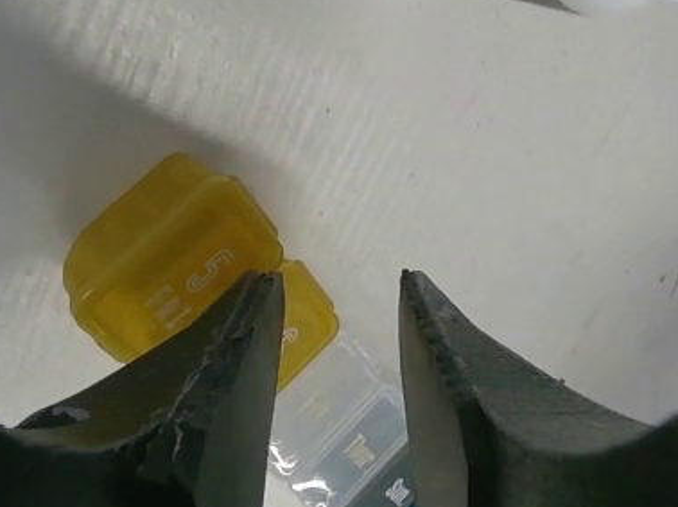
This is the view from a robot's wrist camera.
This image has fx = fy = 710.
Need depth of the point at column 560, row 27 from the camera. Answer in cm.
20.9 centimetres

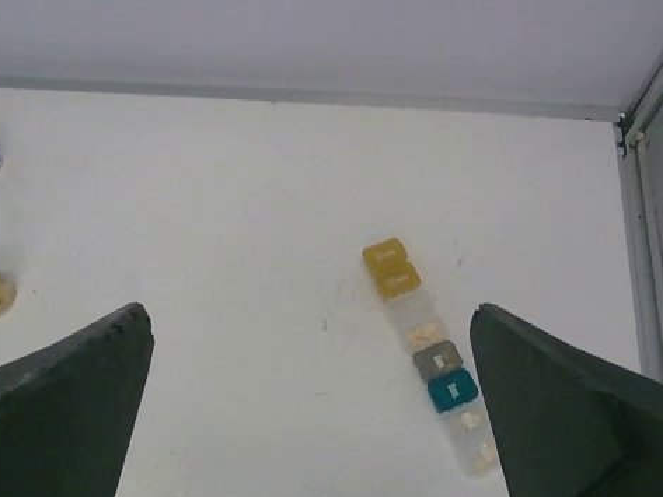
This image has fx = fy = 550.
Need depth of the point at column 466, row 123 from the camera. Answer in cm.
64.2 centimetres

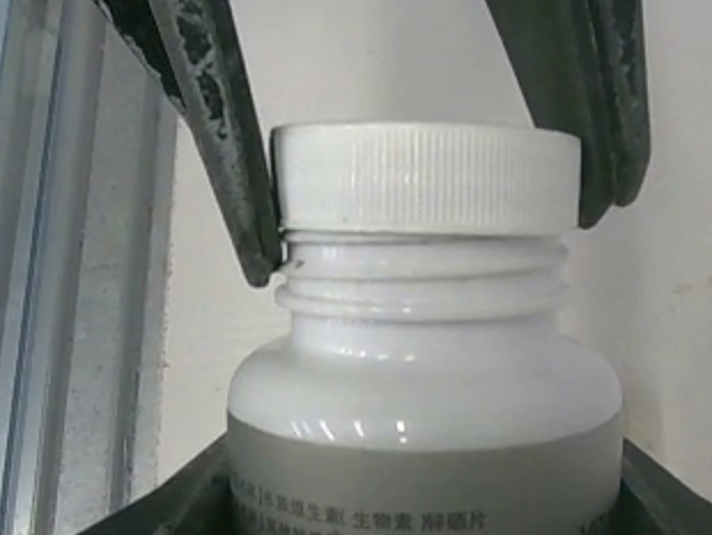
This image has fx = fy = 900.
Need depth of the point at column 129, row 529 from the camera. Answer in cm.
9.8 centimetres

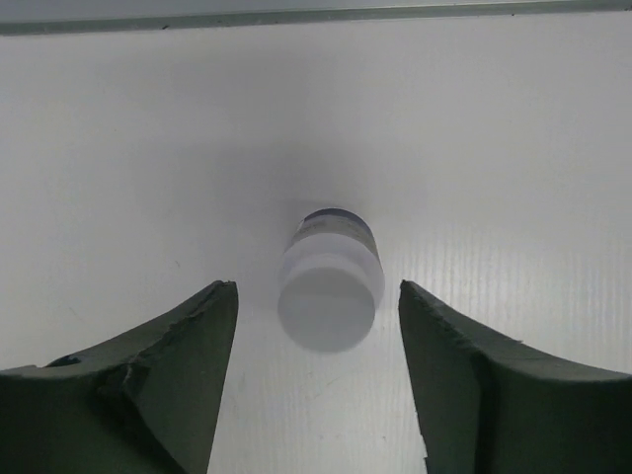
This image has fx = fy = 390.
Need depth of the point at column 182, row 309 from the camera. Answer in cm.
10.8 centimetres

